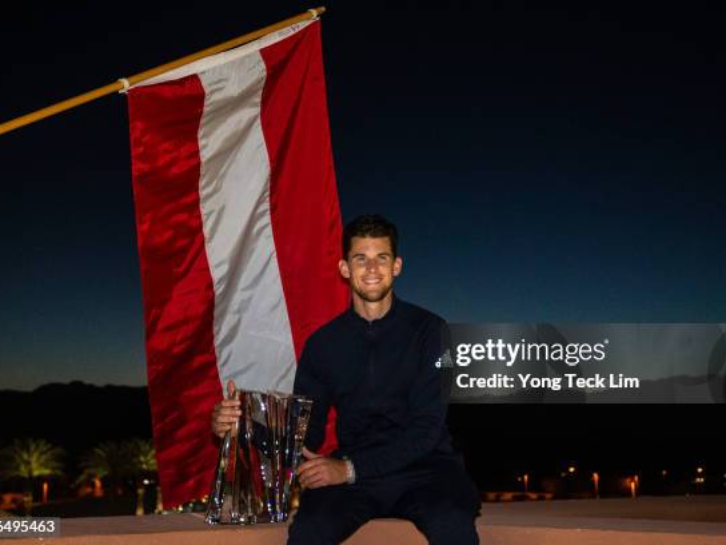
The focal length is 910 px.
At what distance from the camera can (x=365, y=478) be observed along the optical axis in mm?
3227

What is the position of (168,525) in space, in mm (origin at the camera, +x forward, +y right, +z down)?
(3472, -742, 966)

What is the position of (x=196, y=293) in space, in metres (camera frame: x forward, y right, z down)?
(4.01, -0.73, 0.09)

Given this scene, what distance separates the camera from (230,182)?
13.8 feet

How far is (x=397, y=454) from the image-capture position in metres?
3.17

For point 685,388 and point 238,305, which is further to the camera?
point 685,388

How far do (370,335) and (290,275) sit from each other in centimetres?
95

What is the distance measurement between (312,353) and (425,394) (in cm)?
47

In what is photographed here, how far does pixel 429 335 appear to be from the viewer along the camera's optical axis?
11.0 ft

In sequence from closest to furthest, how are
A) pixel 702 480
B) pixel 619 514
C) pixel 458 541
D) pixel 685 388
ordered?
pixel 458 541, pixel 619 514, pixel 685 388, pixel 702 480

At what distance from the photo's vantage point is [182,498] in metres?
3.86

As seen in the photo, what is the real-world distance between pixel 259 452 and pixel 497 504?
200 cm

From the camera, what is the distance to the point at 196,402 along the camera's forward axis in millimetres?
3917

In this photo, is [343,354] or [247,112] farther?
[247,112]

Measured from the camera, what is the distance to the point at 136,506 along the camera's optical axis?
204 feet

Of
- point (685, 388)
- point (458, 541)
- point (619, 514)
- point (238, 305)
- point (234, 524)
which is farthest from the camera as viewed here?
point (685, 388)

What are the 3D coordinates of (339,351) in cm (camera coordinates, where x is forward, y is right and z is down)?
(341, -9, 30)

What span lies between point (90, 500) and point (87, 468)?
7.67 meters

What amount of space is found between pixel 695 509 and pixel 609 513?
707 mm

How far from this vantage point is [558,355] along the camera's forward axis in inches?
621

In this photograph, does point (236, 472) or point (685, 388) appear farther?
point (685, 388)

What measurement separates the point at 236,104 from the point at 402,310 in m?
1.47

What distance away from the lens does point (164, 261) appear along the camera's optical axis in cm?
397
